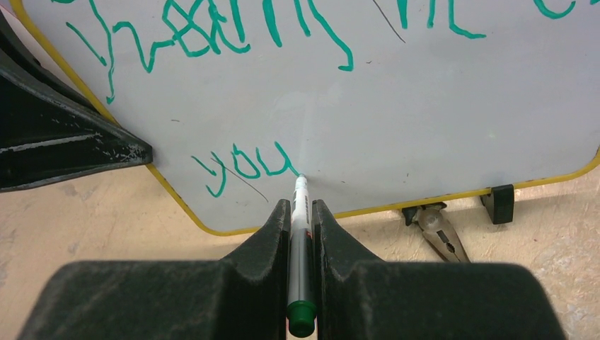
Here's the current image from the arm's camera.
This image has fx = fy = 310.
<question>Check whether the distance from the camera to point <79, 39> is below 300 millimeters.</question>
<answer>yes</answer>
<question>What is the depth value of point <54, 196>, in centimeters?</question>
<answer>40.9</answer>
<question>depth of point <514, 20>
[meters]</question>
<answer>0.146</answer>
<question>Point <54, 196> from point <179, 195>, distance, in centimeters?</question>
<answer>29.4</answer>
